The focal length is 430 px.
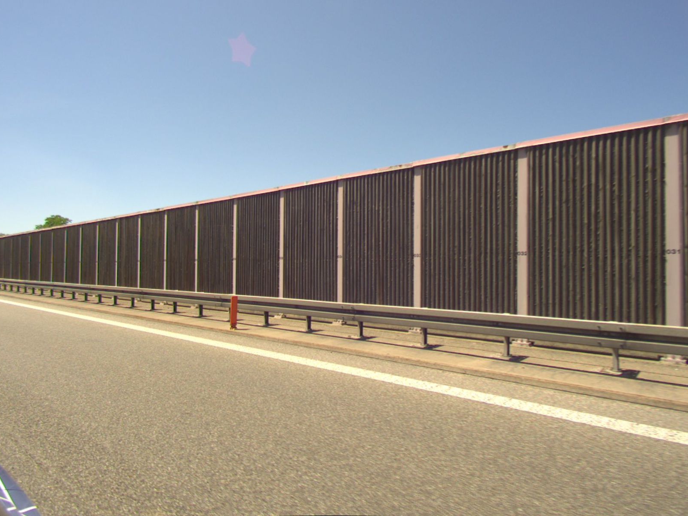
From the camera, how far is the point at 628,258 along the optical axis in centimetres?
631

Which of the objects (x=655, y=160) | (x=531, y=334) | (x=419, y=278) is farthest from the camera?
(x=419, y=278)

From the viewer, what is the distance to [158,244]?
15026mm

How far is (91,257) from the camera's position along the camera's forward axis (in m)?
19.0

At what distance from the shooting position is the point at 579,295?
674 cm

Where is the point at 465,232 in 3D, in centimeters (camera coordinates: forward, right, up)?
(791, 222, 45)

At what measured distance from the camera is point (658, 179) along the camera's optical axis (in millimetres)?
6130

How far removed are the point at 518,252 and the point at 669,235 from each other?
200cm

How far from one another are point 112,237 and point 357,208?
41.8 ft

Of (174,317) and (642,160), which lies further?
(174,317)

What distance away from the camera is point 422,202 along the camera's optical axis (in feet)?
27.8

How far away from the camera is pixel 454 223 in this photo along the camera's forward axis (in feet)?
26.3

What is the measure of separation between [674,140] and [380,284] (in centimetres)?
527

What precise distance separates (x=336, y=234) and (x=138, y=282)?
9873 mm

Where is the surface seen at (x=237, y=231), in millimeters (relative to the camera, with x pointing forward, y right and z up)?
(12243, -3056, 731)

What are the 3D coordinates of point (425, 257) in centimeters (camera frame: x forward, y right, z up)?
(840, 158, 1)

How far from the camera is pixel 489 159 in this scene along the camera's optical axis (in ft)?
25.0

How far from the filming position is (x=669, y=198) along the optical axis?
606 cm

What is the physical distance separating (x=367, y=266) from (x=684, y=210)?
5386 mm

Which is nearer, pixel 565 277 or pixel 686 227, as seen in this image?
pixel 686 227

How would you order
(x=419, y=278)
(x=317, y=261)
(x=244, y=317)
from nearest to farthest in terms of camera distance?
(x=419, y=278)
(x=317, y=261)
(x=244, y=317)

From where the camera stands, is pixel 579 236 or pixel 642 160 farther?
pixel 579 236

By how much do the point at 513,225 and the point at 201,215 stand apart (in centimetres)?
954
